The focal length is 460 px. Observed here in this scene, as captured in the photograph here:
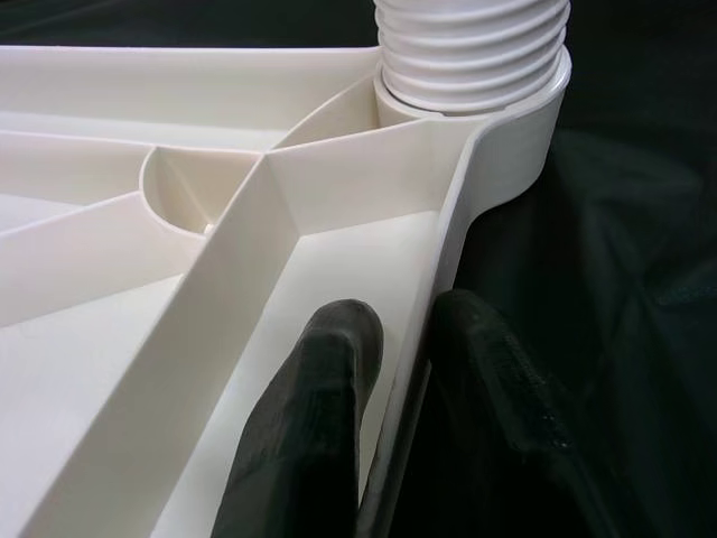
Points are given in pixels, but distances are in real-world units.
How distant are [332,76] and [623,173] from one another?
10.1cm

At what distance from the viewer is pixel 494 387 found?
6.5 cm

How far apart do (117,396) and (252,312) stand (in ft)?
0.16

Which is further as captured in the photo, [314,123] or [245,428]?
[314,123]

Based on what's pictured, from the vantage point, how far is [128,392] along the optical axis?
0.313 feet

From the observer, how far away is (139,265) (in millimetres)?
148

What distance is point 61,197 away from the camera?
17.8 cm

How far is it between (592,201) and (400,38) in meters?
0.07

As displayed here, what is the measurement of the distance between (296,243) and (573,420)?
113 millimetres

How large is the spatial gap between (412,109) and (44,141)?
0.441 feet

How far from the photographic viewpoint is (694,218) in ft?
0.40

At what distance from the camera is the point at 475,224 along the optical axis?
0.14 m

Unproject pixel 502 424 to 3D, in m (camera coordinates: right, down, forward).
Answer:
(0.019, 0.021, 0.061)

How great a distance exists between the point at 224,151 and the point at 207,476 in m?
0.09

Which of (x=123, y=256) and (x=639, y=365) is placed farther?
(x=123, y=256)

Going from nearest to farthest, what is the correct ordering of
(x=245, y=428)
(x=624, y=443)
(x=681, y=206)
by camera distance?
(x=245, y=428), (x=624, y=443), (x=681, y=206)

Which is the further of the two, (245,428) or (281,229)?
(281,229)

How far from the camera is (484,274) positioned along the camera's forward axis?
12.5 centimetres

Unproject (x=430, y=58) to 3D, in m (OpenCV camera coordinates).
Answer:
(0.017, -0.053, 0.112)

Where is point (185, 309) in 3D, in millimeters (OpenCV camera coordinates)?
(-43, 9, 109)

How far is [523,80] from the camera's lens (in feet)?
0.38

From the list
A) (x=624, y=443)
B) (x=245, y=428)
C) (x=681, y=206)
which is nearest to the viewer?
(x=245, y=428)

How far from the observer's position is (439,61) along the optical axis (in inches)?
4.38
